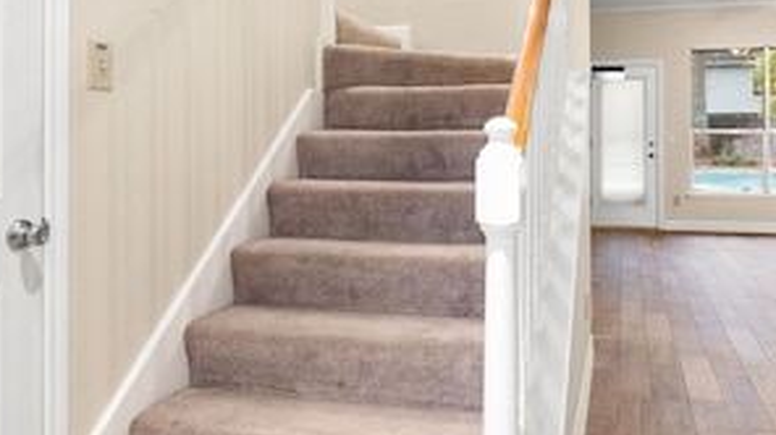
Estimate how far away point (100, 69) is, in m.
1.774
